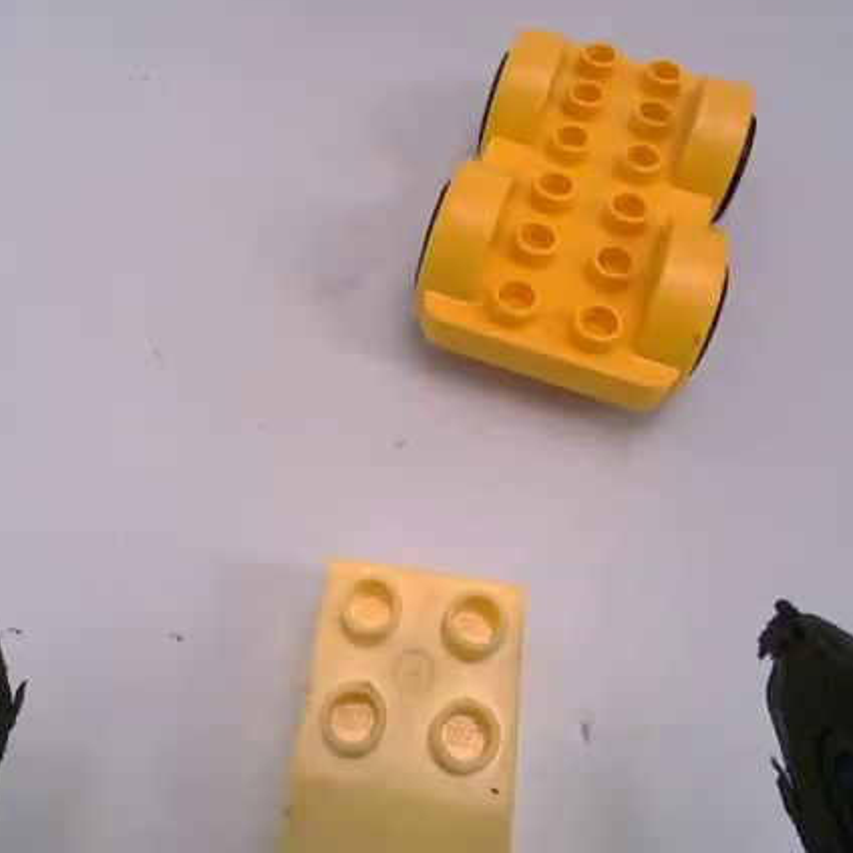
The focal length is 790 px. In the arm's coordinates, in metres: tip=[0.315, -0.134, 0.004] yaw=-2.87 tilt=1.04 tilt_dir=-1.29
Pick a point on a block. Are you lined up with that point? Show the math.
Block: pixel (407, 743)
Spot straight below the gripper: (394, 700)
Error right in the image: about 0.002 m
Error up in the image: about -0.006 m
Image right, in the arm's axes = (cos(yaw), sin(yaw)) = (cos(-2.87), sin(-2.87)) = (-0.963, -0.268)
Image up, in the arm's axes = (-sin(yaw), cos(yaw)) = (0.268, -0.963)
Move = error right * image right + error up * image up = 0.002 * (-0.963, -0.268) + (-0.006) * (0.268, -0.963) = (-0.004, 0.005) m
Target = tip + move = (0.315, -0.134) + (-0.004, 0.005) = (0.311, -0.129) m
Length of the move = sqrt((-0.004)^2 + 0.005^2) = 0.006 m
Lined up (within 0.02 m)? 0.006 < 0.02, so yes
